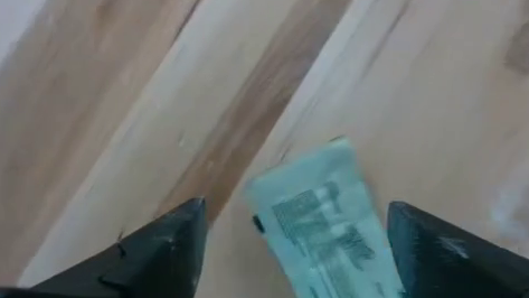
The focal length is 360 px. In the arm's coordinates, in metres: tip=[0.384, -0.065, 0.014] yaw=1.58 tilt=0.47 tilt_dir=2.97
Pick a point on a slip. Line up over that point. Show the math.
Slip: pixel (332, 245)
Spot straight below the gripper: (298, 219)
Offset right in the image ≈ 0.012 m
Offset up in the image ≈ -0.009 m
Image right, in the arm's axes = (cos(yaw), sin(yaw)) = (cos(1.58), sin(1.58)) = (-0.009, 1.000)
Image up, in the arm's axes = (-sin(yaw), cos(yaw)) = (-1.000, -0.009)
Move = offset right × image right + offset up × image up = 0.012 × (-0.009, 1.000) + (-0.009) × (-1.000, -0.009) = (0.009, 0.012) m
Goal = tip + move = (0.384, -0.065) + (0.009, 0.012) = (0.393, -0.053) m
Distance to move = √(0.009² + 0.012²) = 0.015 m
Already lined up (within 0.02 m)? 0.015 < 0.02, so yes
